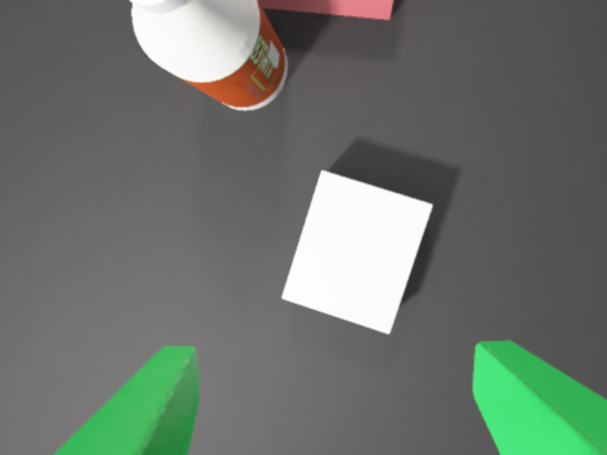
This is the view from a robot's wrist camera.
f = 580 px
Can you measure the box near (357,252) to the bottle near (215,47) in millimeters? 166
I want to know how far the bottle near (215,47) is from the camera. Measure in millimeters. 278
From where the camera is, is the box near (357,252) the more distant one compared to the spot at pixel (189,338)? no
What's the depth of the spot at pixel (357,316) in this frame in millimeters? 385
